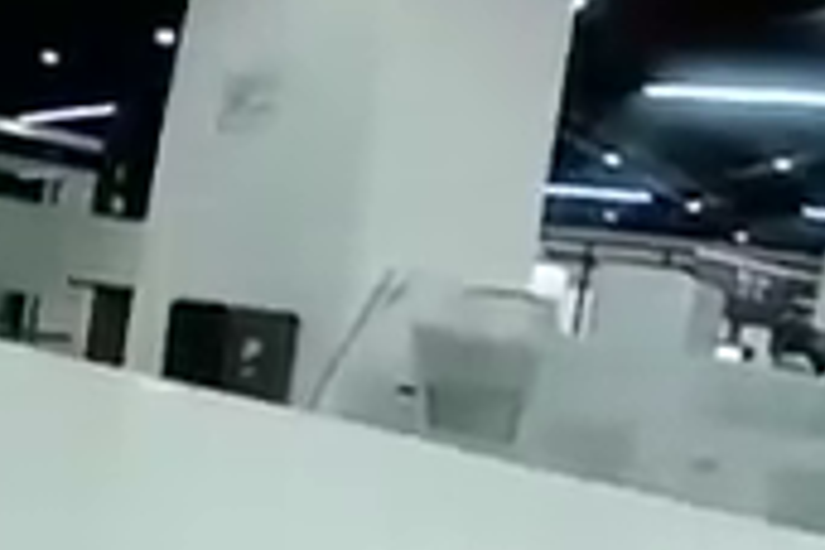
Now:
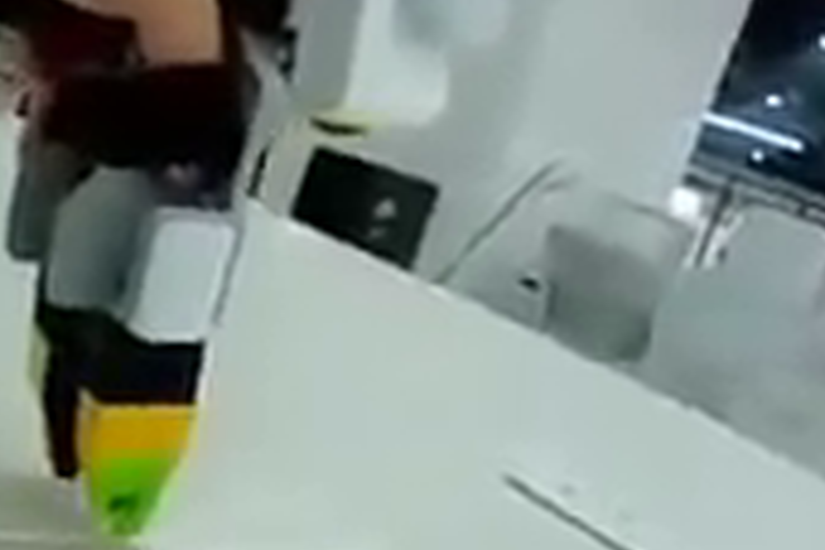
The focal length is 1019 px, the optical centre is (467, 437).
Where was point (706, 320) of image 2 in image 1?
[583, 387]
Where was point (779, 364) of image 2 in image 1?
[664, 412]
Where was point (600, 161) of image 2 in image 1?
[444, 257]
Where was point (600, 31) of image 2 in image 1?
[424, 129]
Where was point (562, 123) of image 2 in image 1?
[399, 230]
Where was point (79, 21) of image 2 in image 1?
moved
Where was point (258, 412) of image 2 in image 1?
out of view
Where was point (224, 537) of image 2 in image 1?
out of view
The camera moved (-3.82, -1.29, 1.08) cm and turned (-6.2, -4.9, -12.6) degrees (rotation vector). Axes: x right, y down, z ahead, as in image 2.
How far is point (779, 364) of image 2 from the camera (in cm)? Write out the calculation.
Same point in image 1: (664, 412)
Lens distortion: too large to triangulate
Depth by eye ~ 125.3 cm
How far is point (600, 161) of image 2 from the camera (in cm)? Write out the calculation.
Same point in image 1: (444, 257)
Lens distortion: too large to triangulate
Depth by eye ~ 323.4 cm
